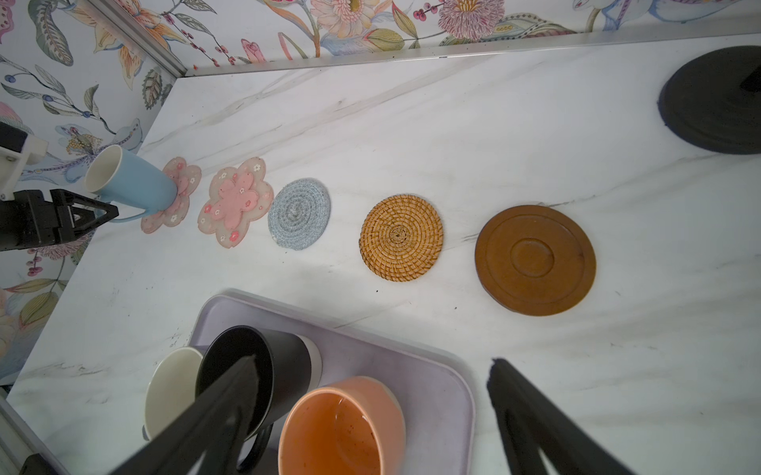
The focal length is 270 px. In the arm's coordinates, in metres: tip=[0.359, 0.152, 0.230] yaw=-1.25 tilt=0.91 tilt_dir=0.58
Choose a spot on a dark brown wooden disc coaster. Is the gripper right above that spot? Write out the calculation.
Dark brown wooden disc coaster: at (535, 260)
Going straight down, the gripper lands at: (435, 361)
Offset right in the picture ≈ 0.110 m
Offset up in the picture ≈ 0.091 m
Picture right, in the arm's axes = (cos(yaw), sin(yaw)) = (cos(-1.25), sin(-1.25)) = (0.315, -0.949)
Picture up, in the arm's axes = (-sin(yaw), cos(yaw)) = (0.949, 0.315)
Move = offset right * picture right + offset up * picture up = 0.110 * (0.315, -0.949) + 0.091 * (0.949, 0.315) = (0.121, -0.076) m
Goal = tip + move = (0.359, 0.152) + (0.121, -0.076) = (0.480, 0.076) m
Distance to move = sqrt(0.121^2 + (-0.076)^2) = 0.143 m
Lined up (within 0.02 m)? 0.143 >= 0.02, so no
